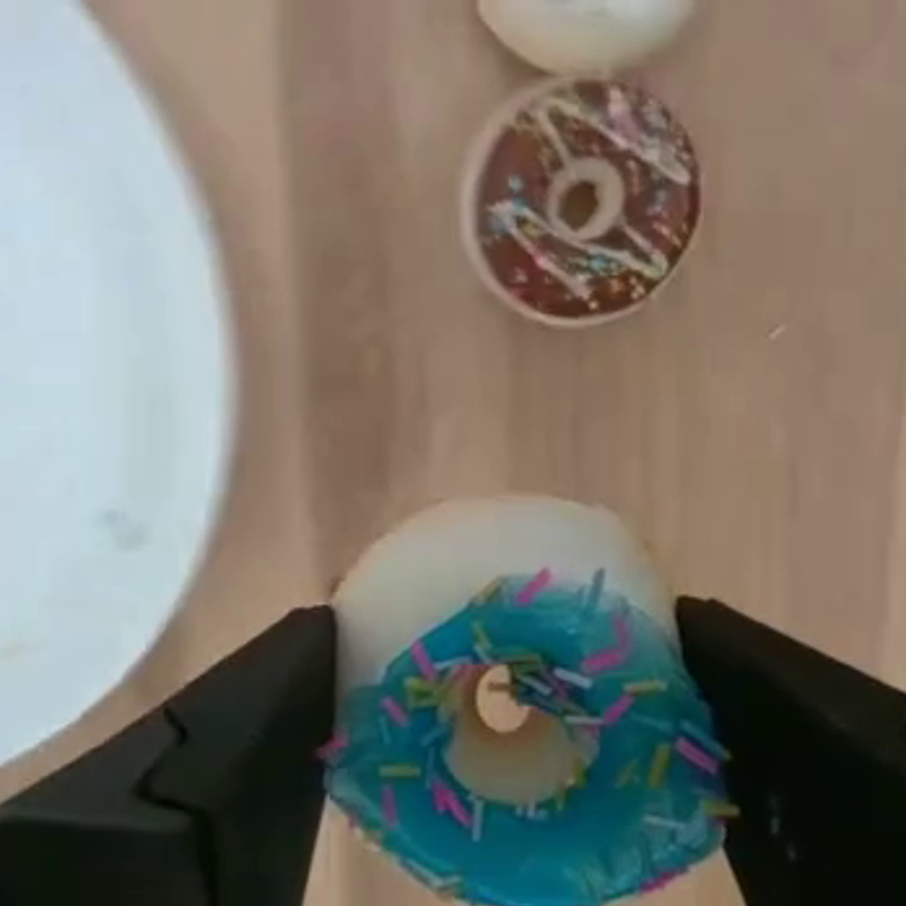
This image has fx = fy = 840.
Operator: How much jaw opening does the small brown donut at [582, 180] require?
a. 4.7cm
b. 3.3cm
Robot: a
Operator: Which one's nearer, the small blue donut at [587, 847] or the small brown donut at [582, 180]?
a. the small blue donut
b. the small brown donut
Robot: a
